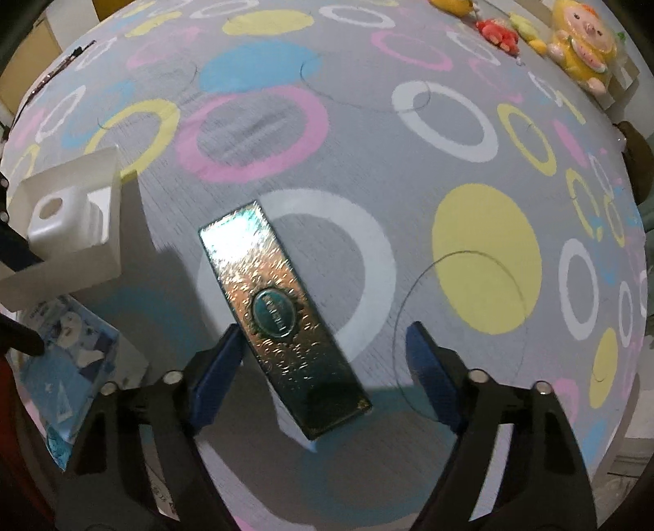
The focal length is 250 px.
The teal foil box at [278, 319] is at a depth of 12.2 cm.
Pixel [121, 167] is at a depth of 13.2 cm.
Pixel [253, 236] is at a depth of 13.1 cm.
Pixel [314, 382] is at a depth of 11.6 cm.
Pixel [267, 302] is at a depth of 12.3 cm.
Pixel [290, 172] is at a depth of 14.3 cm.
